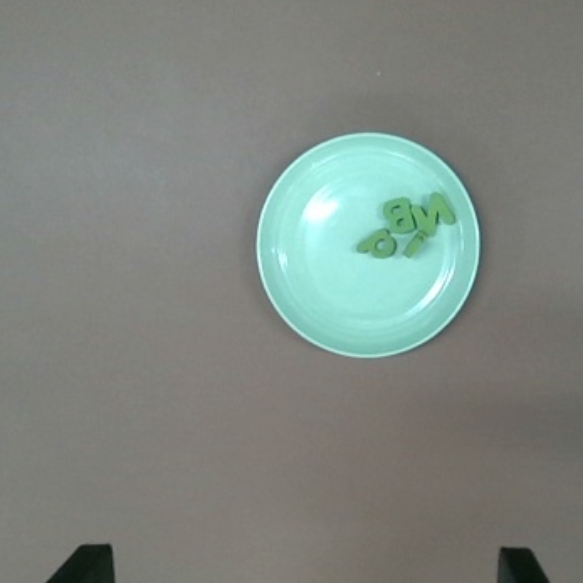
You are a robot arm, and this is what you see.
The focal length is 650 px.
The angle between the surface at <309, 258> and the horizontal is 8°.
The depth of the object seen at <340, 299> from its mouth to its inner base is 18 millimetres.
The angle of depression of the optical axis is 81°.
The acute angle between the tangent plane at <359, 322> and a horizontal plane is 19°.
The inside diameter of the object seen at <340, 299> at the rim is 186 millimetres.
